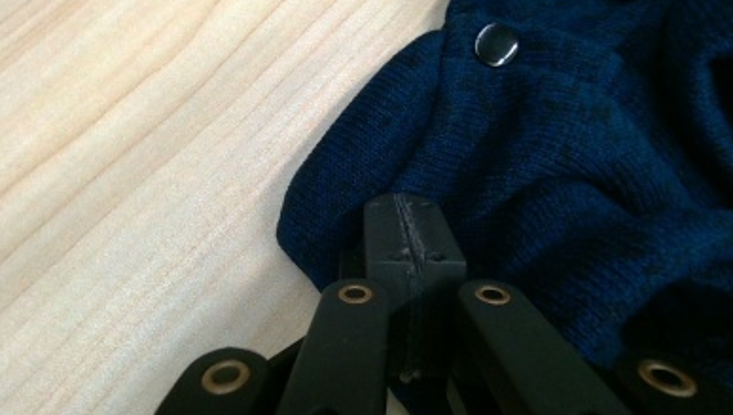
Query: What's the camera depth reading for the garment @ (567, 165)? (in cm) Number only.
Result: 10.3
Query: Give me the range from the camera to the spot at (232, 198). (in cm) Number only.
Result: 12.0
Query: Out of the spot at (334, 18) and the spot at (372, 126), which one is the farther away?
Result: spot at (334, 18)
Query: Tell me the distance between the shiny metal snap button @ (497, 42) and the garment @ (567, 165). (in cm) Number only.
Result: 4.0
Query: What depth would a depth sensor at the camera report for the shiny metal snap button @ (497, 42)? (in cm) Number only.
Result: 11.6
